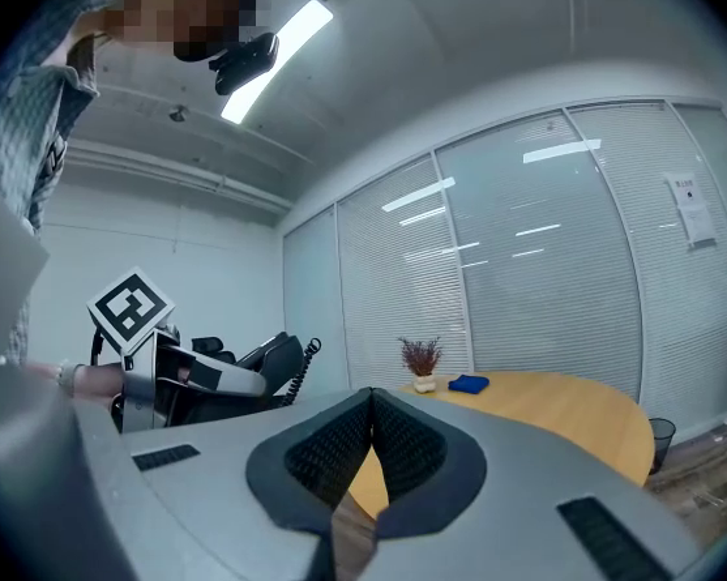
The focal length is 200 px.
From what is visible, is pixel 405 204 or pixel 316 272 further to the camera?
pixel 316 272

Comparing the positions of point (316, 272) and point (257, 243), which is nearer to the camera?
point (316, 272)

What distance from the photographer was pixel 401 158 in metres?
1.465

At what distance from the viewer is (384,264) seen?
5.006 feet

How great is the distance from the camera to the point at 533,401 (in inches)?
19.05

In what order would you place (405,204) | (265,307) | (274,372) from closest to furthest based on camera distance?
(274,372)
(405,204)
(265,307)

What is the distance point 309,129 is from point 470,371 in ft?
10.166

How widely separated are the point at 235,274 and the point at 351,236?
1547 mm

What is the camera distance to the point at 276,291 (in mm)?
2481

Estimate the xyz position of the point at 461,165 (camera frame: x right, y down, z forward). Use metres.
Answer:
(0.675, -0.890, 1.157)

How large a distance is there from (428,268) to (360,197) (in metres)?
0.955

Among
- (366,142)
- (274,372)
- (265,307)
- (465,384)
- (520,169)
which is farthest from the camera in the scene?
(265,307)

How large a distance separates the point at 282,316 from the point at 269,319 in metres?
0.172

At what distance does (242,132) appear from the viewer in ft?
6.302

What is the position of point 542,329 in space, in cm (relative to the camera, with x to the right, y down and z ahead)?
(97.9, 21.3, 82.9)

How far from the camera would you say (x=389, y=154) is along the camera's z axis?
1.544 meters

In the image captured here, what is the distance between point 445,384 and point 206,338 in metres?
2.064

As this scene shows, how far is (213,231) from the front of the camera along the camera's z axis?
6.880ft

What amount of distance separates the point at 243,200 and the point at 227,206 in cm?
39.0

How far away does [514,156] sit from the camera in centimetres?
92.2

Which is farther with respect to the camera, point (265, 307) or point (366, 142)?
point (265, 307)

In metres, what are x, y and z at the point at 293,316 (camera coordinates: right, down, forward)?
(-0.852, 0.312, 2.309)

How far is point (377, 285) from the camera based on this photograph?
1554 mm
